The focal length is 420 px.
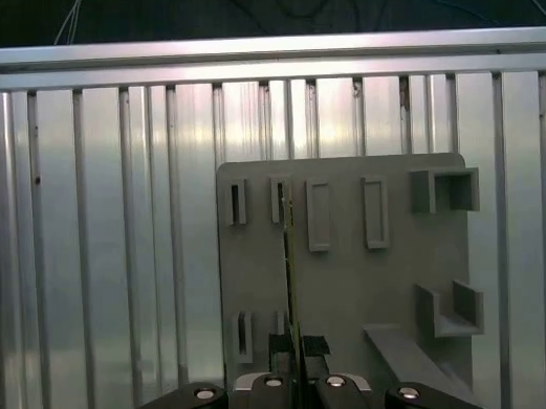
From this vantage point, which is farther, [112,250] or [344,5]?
[344,5]

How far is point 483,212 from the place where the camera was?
0.35m

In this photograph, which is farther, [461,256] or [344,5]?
[344,5]

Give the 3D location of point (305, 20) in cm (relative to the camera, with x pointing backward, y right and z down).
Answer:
(-119.1, 9.5, -53.7)

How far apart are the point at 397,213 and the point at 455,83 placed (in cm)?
12.3

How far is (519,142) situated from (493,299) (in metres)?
0.14

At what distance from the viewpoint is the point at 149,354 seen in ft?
1.17

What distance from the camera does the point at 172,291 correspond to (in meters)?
0.35

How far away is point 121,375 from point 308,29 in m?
1.09

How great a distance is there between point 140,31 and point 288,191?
3.515ft

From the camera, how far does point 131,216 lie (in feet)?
1.17

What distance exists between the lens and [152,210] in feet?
1.16

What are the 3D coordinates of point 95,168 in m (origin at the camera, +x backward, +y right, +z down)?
(-0.351, -0.151, -0.031)

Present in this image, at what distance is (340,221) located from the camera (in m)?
0.35

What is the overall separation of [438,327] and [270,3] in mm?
1116

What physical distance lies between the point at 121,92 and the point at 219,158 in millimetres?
103

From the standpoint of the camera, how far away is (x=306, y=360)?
5.36 inches

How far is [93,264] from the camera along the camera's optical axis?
35.4 cm

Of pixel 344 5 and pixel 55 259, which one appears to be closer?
pixel 55 259

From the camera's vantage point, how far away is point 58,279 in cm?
35.4

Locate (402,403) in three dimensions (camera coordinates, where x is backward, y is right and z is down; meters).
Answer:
(-0.104, 0.032, 0.049)
